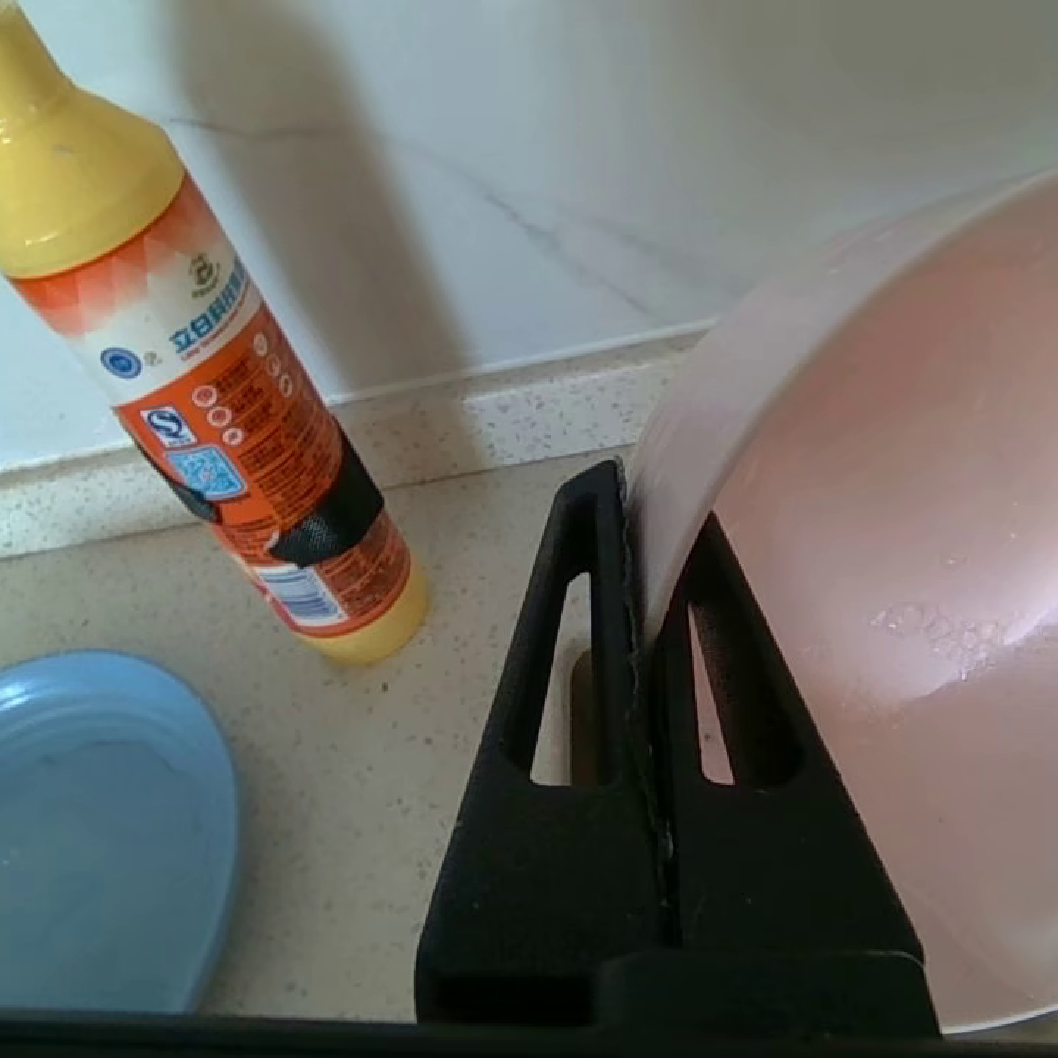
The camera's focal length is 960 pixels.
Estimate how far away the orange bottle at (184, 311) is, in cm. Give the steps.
Physical span ≈ 5.4 cm
Opposite edges: (97, 380), (244, 264)
Apparent span = √((244 - 97)² + (380 - 264)²) = 187 px
Distance from the camera = focal length × physical span / apparent span = 960 × 5.4 / 187 = 27.7 cm
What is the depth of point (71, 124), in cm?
23.6
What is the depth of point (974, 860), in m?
0.171
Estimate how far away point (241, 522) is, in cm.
31.7
